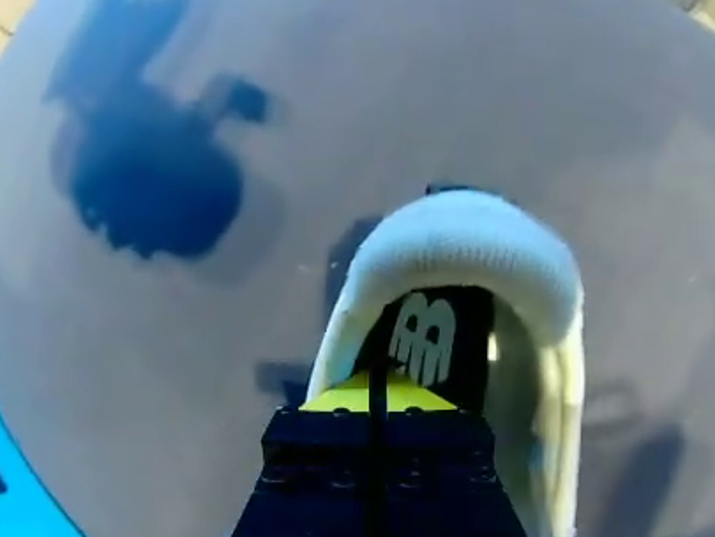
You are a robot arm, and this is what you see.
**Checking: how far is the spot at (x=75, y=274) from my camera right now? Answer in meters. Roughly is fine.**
0.22 m

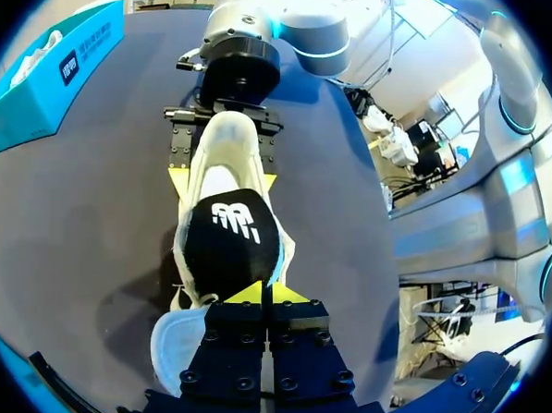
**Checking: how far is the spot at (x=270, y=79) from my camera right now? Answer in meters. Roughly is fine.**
0.15 m

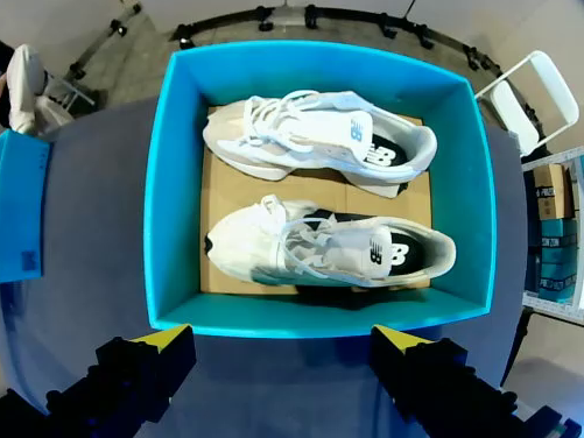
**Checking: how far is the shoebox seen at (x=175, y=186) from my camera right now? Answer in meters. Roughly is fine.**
0.25 m

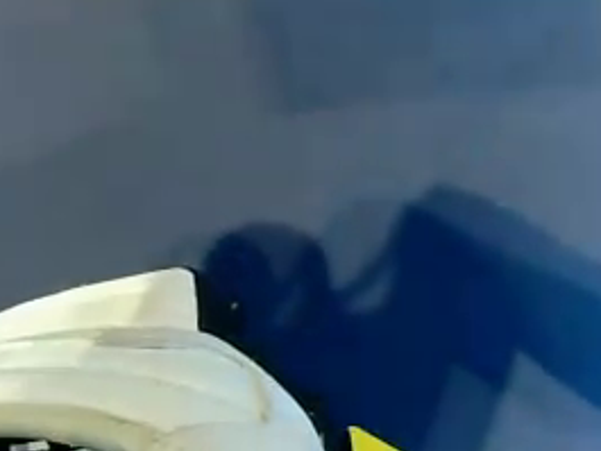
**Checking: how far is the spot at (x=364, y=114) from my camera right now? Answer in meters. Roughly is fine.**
0.29 m

